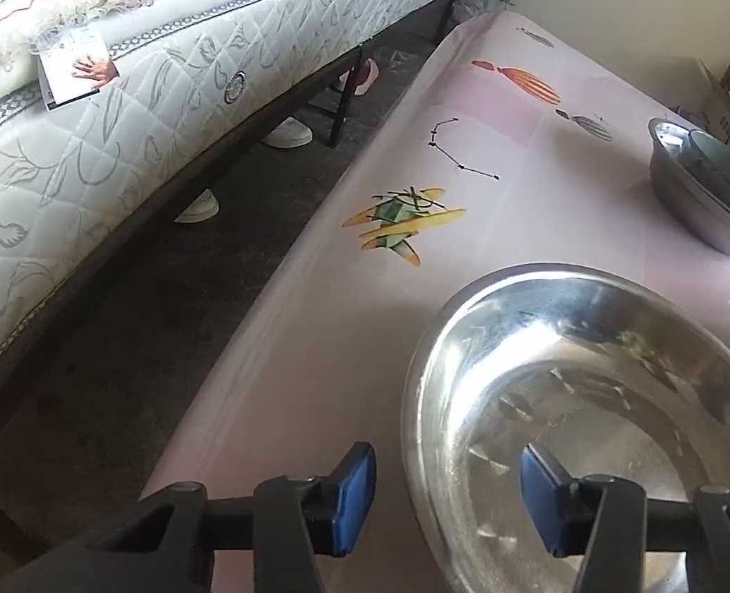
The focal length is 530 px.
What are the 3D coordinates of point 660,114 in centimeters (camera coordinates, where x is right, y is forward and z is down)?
(38.5, 59.7, -25.4)

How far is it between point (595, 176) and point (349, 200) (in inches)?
8.30

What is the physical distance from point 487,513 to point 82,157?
0.42m

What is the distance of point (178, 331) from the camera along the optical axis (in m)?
0.76

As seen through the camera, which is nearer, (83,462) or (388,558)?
(388,558)

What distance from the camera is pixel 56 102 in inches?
11.92

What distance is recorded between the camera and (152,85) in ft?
1.48

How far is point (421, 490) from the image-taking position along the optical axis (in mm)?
127

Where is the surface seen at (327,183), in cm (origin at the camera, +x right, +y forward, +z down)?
(-8.2, 109.7, -23.8)

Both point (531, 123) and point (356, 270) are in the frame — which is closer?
point (356, 270)

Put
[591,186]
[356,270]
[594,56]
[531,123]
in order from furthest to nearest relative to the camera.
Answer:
1. [594,56]
2. [531,123]
3. [591,186]
4. [356,270]

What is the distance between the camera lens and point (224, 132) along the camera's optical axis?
2.137 ft

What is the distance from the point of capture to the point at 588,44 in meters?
1.70

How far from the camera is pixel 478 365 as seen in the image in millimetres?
190

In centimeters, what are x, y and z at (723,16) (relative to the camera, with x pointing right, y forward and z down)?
(125.9, 140.5, -108.0)

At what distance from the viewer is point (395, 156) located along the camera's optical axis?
0.32m

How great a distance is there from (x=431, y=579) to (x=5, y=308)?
40.3 cm

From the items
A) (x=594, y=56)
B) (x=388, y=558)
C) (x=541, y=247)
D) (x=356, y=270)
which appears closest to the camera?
(x=388, y=558)

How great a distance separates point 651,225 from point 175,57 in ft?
1.50

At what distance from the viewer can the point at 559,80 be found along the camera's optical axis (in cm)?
52.8

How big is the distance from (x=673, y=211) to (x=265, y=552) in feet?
1.35

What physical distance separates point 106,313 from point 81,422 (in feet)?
0.61

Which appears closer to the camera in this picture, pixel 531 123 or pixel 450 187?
pixel 450 187
